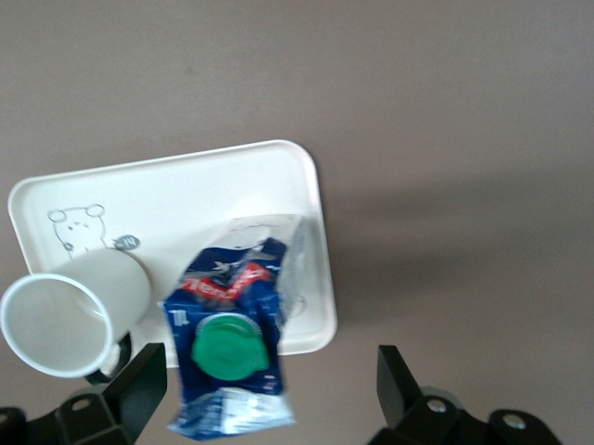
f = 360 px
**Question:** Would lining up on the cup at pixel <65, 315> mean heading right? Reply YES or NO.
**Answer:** NO

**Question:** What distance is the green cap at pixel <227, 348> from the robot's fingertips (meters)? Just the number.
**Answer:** 0.024

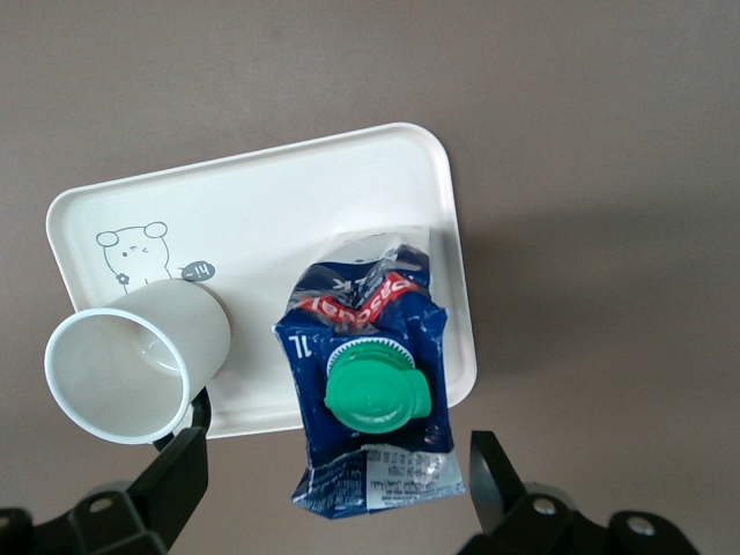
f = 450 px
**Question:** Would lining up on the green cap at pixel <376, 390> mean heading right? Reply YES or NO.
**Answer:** YES

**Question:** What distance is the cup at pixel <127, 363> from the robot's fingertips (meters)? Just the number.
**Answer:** 0.256

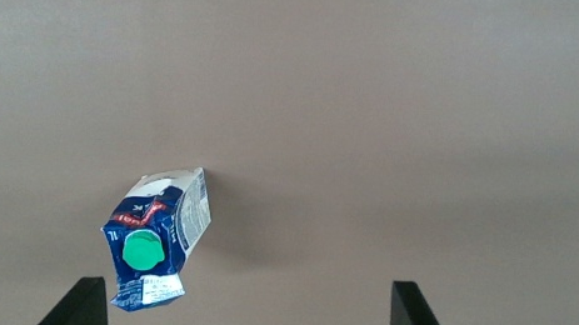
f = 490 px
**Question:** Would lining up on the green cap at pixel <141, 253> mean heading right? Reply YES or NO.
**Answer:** NO

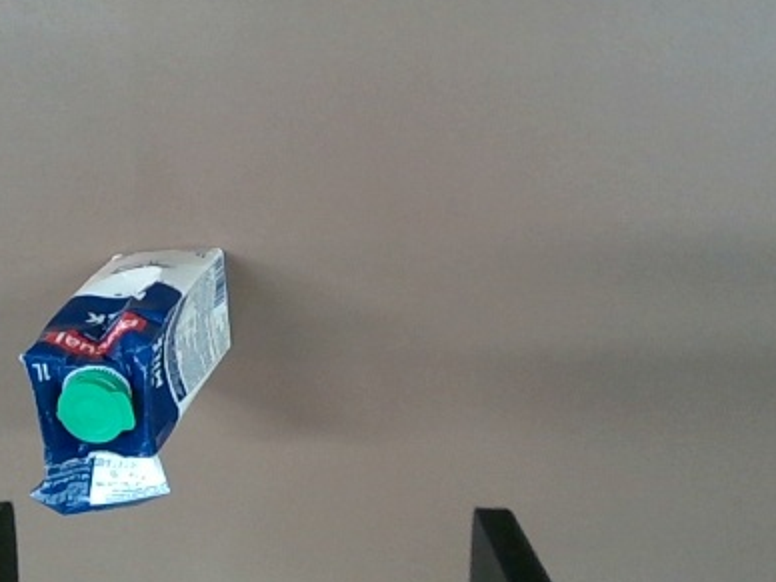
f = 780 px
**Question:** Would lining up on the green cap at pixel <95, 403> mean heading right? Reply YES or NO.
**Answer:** NO

